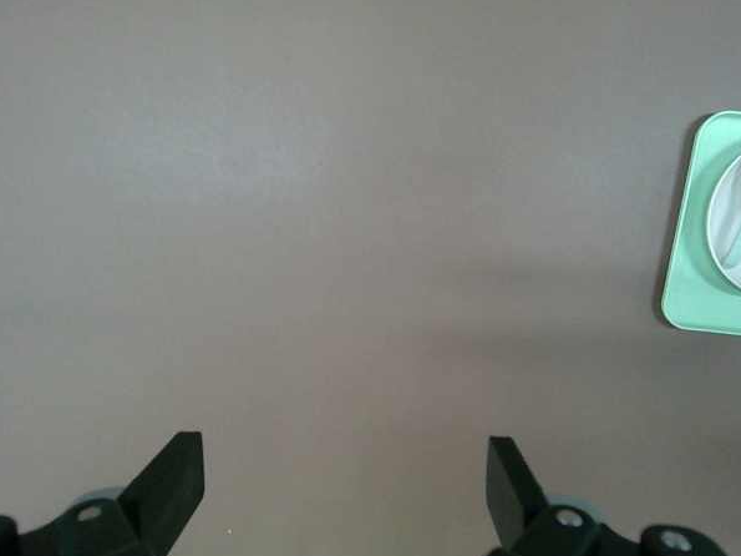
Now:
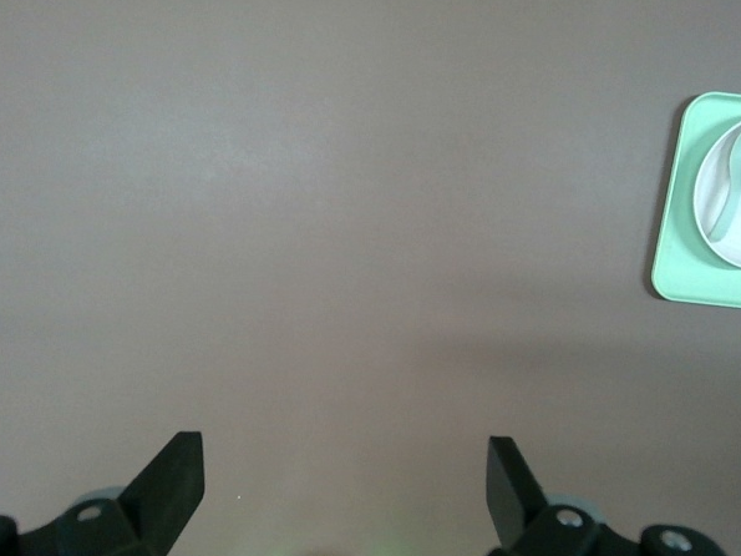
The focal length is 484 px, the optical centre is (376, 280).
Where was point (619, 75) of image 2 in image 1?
[629, 92]
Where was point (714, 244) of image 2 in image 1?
[728, 271]
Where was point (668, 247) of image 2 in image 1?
[679, 273]
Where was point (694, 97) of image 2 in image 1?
[708, 116]
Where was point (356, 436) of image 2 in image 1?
[351, 469]
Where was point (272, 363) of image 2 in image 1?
[262, 393]
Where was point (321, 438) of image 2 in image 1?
[315, 470]
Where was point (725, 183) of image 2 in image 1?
[740, 208]
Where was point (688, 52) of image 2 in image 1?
[702, 69]
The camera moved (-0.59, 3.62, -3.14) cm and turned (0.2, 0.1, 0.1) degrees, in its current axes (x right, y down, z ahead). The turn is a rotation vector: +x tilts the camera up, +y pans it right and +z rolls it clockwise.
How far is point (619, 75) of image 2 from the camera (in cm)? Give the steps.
Match in image 1: (629, 92)
Lens distortion: small
With the camera's turn undone = (629, 92) rotated by (-0.2, -0.1, -0.1) degrees = (627, 94)
Shift in y = 94 - 75 = 19 px
Pixels from centre = 94 - 280 = -186 px
Depth = (focal length · move down - pixels from centre · move ahead) / shift = (484 · 3.62 - (-186) · (-3.14)) / 19 = (1752.08 - 584.04) / 19 = 1168.04 / 19 = 61.5 cm
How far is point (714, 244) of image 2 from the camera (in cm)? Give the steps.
Match in image 1: (728, 271)
Lens distortion: small
With the camera's turn undone = (728, 271) rotated by (-0.2, -0.1, -0.1) degrees = (727, 272)
Shift in y = 272 - 244 = 28 px
Pixels from centre = 272 - 280 = -8 px
Depth = (focal length · move down - pixels from centre · move ahead) / shift = (484 · 3.62 - (-8) · (-3.14)) / 28 = (1752.08 - 25.12) / 28 = 1726.96 / 28 = 61.7 cm
